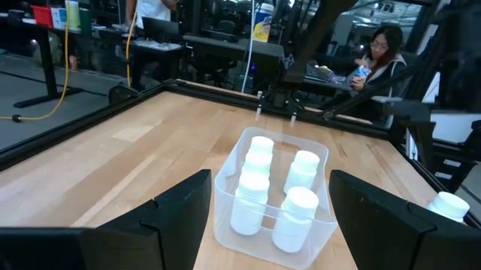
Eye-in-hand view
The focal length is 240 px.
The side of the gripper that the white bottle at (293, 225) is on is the right.
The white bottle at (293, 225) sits 0.246 m from the camera.
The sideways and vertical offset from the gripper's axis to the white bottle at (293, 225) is 0.041 m right and 0.112 m down.
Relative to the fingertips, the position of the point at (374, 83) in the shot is higher.
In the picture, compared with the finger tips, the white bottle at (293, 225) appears lower.
